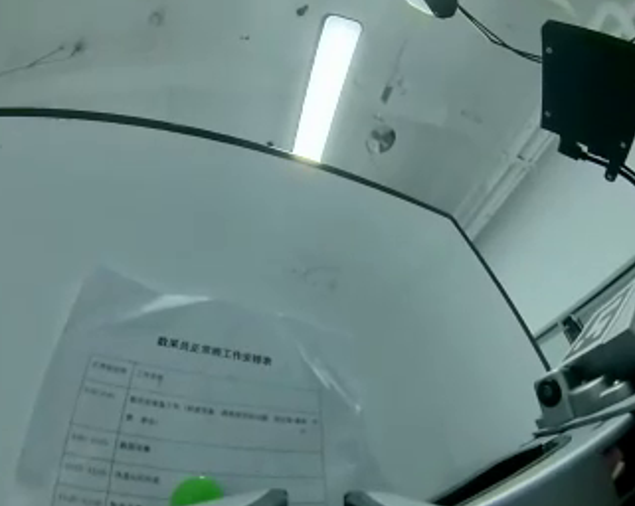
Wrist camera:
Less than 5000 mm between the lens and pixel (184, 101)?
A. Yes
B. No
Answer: A. Yes
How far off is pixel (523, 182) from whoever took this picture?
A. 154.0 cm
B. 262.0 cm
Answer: B. 262.0 cm
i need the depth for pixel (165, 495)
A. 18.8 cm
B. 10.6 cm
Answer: B. 10.6 cm
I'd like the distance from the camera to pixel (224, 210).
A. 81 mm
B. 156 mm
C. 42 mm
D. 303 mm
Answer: D. 303 mm
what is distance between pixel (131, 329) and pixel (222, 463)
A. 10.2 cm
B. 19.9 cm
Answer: A. 10.2 cm
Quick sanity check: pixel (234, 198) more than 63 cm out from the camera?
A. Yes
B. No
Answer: B. No
